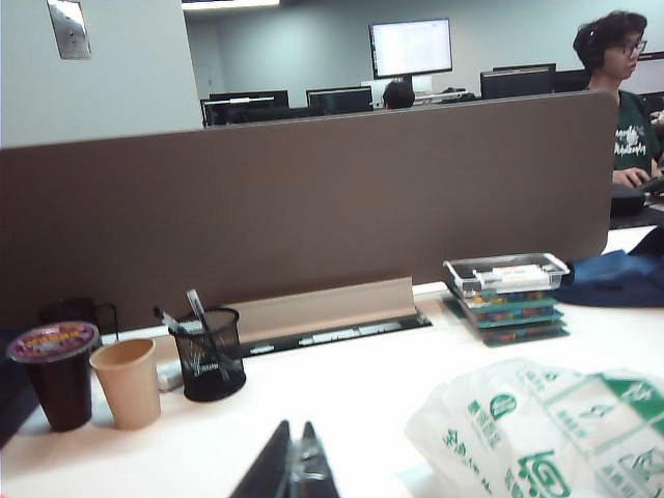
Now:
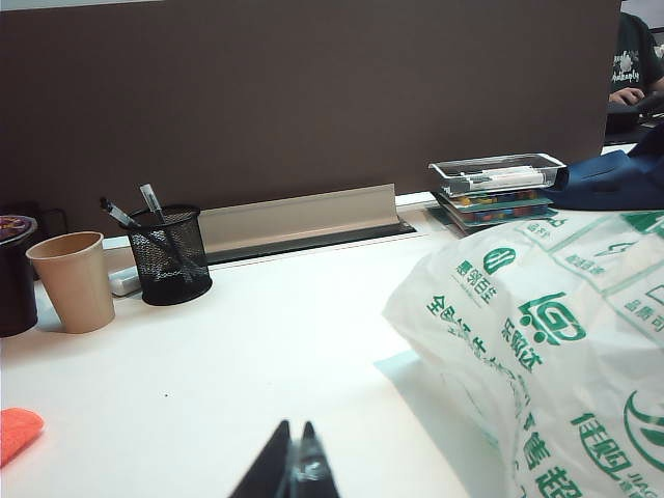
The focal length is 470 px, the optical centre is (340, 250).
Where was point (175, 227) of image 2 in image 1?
[217, 333]
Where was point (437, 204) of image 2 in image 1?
[451, 296]
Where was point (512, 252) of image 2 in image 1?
[513, 400]
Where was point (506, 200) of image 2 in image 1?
[516, 300]
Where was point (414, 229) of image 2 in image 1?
[430, 323]
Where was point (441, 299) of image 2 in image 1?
[455, 434]
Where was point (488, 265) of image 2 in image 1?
[493, 410]
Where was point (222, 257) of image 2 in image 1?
[255, 348]
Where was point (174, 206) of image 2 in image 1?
[215, 308]
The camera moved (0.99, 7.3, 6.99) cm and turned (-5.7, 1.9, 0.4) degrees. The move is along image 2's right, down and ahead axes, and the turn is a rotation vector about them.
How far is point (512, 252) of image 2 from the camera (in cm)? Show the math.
Same point in image 1: (513, 400)
Lens distortion: small
Without the rotation = (513, 400) rotated by (5.7, -1.9, -0.4) degrees = (492, 347)
Parallax in y = 347 - 252 = 95 px
Pixels from centre = 347 - 250 = 97 px
Depth = (focal length × move down - pixels from centre × move ahead) / parallax = (470 × 7.3 - 97 × 6.99) / 95 = (3431 - 678.03) / 95 = 2752.97 / 95 = 29.0 cm
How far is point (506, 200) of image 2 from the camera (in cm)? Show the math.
Same point in image 1: (516, 300)
Lens distortion: small
Without the rotation = (516, 300) rotated by (5.7, -1.9, -0.4) degrees = (498, 252)
Parallax in y = 252 - 200 = 52 px
Pixels from centre = 252 - 250 = 2 px
Depth = (focal length × move down - pixels from centre × move ahead) / parallax = (470 × 7.3 - 2 × 6.99) / 52 = (3431 - 13.98) / 52 = 3417.02 / 52 = 65.7 cm
